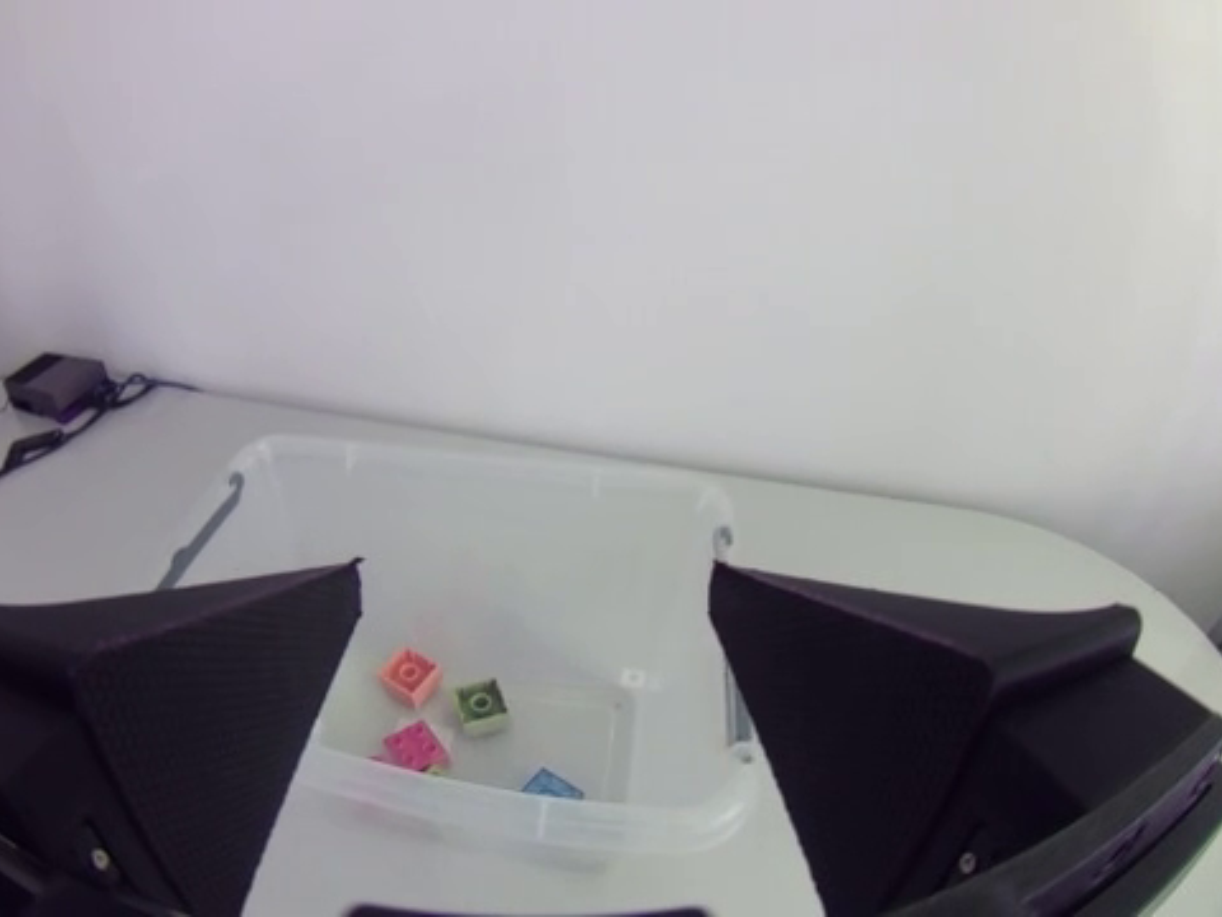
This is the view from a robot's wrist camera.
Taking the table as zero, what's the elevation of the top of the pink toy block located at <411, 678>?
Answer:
2.4 centimeters
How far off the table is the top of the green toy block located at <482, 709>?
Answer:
2.8 centimeters
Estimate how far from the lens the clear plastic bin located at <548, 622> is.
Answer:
36.4 centimeters
